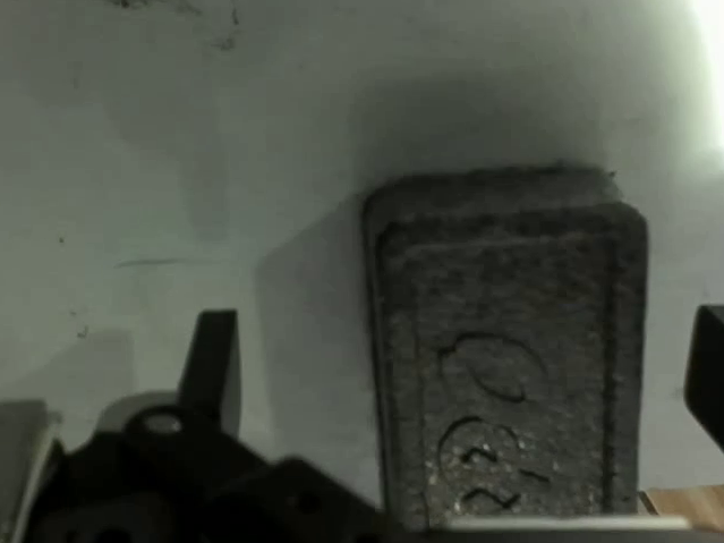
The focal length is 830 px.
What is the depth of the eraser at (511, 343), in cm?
15.3
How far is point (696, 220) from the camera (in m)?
0.178
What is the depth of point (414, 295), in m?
0.154
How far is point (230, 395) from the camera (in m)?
0.136
